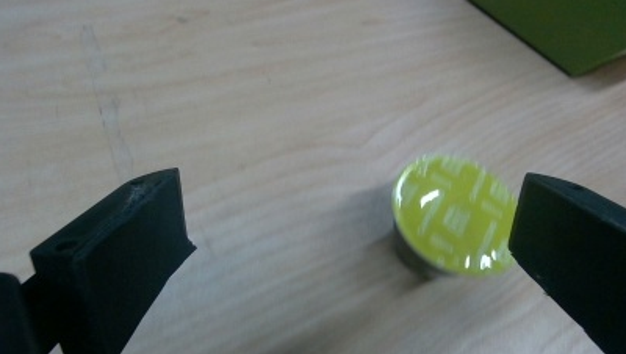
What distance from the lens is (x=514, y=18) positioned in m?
0.27

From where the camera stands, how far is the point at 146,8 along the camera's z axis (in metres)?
0.25

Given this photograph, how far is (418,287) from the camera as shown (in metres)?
0.15

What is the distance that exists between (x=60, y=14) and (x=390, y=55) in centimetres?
23.6

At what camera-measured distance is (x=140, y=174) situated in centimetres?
17.1

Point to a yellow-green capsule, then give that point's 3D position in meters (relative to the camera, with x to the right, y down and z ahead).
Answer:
(451,215), at (0.053, 0.015, 0.129)

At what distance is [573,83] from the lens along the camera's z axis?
0.812 ft

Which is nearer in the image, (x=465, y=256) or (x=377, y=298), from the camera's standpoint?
(x=465, y=256)

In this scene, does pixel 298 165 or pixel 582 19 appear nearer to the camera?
pixel 298 165

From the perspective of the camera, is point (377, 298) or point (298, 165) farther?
point (298, 165)

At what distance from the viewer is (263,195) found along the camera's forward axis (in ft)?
0.56

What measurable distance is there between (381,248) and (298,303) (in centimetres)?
4.6

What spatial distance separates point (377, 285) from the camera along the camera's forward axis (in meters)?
0.15

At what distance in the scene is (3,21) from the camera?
8.97 inches

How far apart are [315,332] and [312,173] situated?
7.8 cm

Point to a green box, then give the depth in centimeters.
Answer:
[567, 19], 23.9 centimeters

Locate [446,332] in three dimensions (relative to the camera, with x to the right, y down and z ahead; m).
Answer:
(0.056, 0.065, 0.141)

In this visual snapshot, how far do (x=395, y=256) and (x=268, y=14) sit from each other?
206 millimetres

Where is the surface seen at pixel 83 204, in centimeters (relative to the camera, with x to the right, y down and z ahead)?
(-10.7, 1.3, 15.9)
